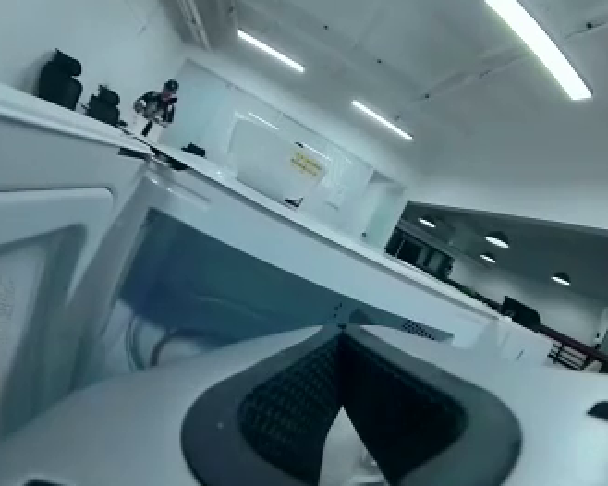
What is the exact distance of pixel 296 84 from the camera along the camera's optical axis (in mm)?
5009

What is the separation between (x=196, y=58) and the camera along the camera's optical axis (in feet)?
15.358

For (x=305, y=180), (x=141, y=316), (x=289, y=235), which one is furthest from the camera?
(x=141, y=316)

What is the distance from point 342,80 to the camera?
4963 millimetres

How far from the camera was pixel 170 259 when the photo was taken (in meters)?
0.390

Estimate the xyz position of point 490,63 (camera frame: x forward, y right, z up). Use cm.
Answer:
(252.5, 229.0, 216.9)

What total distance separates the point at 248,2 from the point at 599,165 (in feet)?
19.401

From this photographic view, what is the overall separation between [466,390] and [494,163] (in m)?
4.513

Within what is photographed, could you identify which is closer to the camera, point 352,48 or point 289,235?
point 289,235

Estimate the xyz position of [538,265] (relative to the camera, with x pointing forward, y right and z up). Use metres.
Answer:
(4.368, 4.485, -0.607)

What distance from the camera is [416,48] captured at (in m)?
3.089

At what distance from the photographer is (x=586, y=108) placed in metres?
2.035

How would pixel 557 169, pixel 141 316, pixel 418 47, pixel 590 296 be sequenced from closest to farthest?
pixel 141 316 → pixel 557 169 → pixel 418 47 → pixel 590 296

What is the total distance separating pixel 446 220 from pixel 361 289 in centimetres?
567.4

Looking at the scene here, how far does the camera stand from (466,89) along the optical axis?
324.5cm

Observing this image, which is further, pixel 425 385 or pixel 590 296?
pixel 590 296

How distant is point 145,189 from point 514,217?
396.5 cm

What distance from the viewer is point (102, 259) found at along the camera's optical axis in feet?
0.483

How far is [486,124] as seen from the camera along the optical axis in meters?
3.700

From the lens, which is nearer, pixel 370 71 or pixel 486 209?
pixel 486 209

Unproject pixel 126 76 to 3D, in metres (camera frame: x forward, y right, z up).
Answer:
(3.468, -2.783, 2.379)

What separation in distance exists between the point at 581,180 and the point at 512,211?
37.68 inches

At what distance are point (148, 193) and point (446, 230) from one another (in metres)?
5.797
